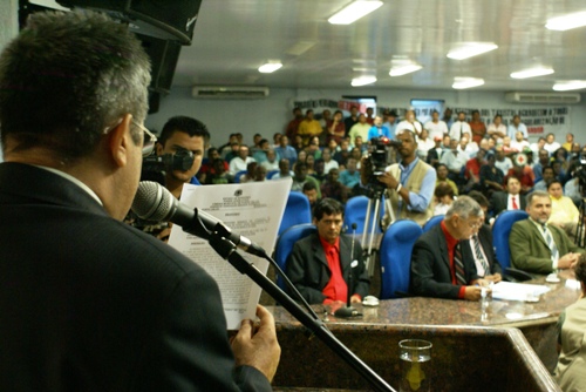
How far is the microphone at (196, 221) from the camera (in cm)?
100.0
